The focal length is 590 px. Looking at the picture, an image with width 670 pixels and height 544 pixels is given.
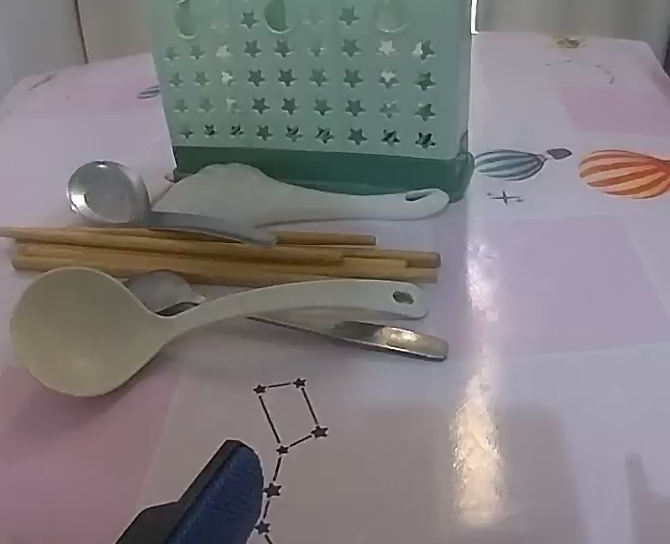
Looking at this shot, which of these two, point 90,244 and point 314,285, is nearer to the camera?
point 314,285

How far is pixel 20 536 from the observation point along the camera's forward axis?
0.577 ft

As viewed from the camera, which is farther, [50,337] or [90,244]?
[90,244]

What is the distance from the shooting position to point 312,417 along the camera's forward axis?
0.205m

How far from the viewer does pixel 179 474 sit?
0.633ft

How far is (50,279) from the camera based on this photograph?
0.771 feet

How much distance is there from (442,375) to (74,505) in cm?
14.5

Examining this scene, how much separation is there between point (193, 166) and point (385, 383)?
0.204 m

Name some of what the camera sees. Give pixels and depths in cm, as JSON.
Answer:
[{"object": "white rice paddle", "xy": [292, 202], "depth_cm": 31.0}, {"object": "pink table", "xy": [553, 413], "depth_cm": 18.9}, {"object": "metal utensil", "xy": [368, 335], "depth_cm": 23.2}, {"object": "beige ladle", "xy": [89, 333], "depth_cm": 23.3}, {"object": "metal spoon", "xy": [105, 194], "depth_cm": 33.6}, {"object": "mint-green utensil holder", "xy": [310, 67], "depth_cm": 29.1}]

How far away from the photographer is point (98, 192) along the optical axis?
0.337m

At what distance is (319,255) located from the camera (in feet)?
0.870

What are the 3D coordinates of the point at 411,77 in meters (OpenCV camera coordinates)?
(0.034, -0.094, 0.275)

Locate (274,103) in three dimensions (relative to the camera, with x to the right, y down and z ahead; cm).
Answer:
(-3.5, -8.8, 30.6)

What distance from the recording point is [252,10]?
0.278 meters

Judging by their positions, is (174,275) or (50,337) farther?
(174,275)

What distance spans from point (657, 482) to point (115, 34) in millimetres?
1451

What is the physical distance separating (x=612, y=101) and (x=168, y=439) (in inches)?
15.17

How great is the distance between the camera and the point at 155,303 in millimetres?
270
